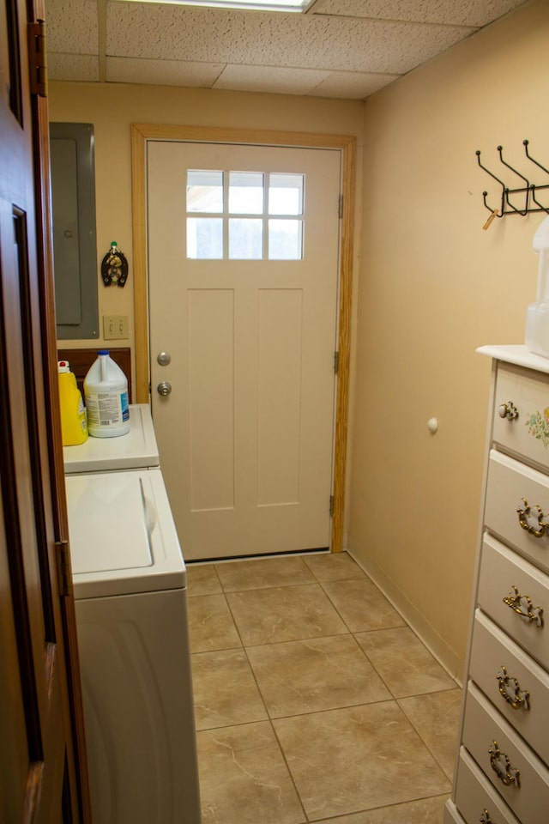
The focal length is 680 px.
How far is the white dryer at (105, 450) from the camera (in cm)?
229.7
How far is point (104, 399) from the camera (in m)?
2.578
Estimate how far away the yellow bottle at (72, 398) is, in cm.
241.6
